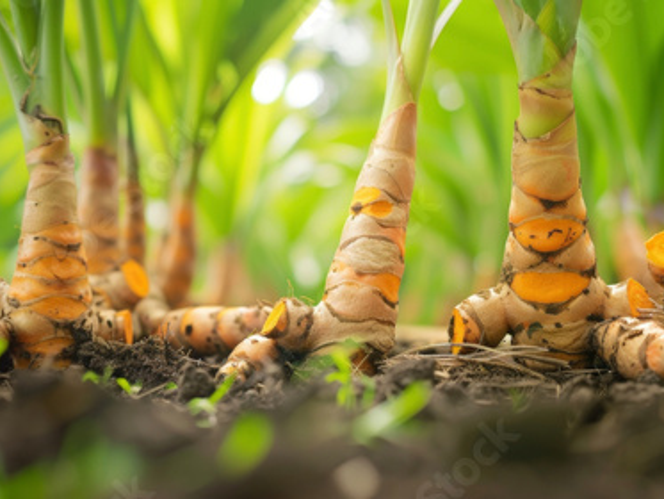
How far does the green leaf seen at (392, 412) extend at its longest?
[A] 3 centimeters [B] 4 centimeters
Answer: [A] 3 centimeters
